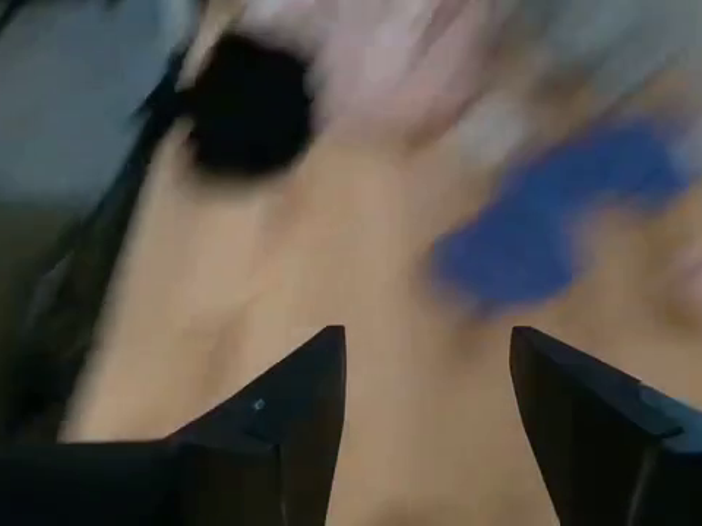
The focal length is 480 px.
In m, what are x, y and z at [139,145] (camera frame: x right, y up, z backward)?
(-0.186, 0.104, -0.435)

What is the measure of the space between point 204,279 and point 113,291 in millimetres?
68

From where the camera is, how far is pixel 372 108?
38.2 cm

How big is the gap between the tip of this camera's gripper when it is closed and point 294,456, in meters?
0.050

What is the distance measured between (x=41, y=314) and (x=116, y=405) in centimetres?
10.0

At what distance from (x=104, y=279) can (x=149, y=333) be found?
6.4 cm

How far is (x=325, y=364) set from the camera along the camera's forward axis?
0.083 meters

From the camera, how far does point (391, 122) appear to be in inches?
15.08

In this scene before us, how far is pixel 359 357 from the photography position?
0.990 feet

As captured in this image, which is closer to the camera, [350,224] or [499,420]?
[499,420]

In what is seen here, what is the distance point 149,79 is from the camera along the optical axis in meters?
0.498

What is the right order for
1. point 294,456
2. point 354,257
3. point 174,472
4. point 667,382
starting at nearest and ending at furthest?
point 174,472
point 294,456
point 667,382
point 354,257

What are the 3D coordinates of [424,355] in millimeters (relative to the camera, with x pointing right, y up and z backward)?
(47, -58, -295)

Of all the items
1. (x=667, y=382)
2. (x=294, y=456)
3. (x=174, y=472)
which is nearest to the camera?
(x=174, y=472)

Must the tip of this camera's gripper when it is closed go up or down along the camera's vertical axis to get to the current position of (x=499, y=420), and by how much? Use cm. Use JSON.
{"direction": "down", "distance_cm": 7.3}

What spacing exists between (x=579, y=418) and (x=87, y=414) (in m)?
0.322

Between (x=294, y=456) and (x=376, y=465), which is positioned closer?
(x=294, y=456)

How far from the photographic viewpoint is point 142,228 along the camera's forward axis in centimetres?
38.4

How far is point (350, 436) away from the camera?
0.913 feet

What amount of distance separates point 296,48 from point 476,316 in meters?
0.285

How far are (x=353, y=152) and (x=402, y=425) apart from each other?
0.718ft

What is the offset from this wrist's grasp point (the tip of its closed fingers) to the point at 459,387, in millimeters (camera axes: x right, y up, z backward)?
(46, -57, -174)

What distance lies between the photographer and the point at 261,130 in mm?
380

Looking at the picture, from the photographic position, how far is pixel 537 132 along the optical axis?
0.368m

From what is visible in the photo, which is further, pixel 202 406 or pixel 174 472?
pixel 202 406

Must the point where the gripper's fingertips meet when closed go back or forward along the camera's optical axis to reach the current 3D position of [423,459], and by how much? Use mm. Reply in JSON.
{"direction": "forward", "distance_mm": 157}

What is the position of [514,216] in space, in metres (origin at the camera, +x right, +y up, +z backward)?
(0.116, 0.033, -0.327)
